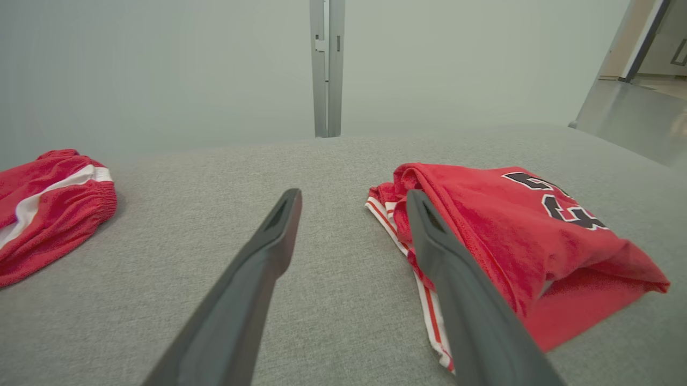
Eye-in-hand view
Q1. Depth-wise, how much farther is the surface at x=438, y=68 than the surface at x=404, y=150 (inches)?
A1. Roughly 13.3 inches

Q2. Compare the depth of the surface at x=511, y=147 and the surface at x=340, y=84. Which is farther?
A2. The surface at x=340, y=84

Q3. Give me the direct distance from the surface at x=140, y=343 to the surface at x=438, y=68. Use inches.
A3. Roughly 32.4 inches

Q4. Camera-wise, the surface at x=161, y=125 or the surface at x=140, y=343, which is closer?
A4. The surface at x=140, y=343

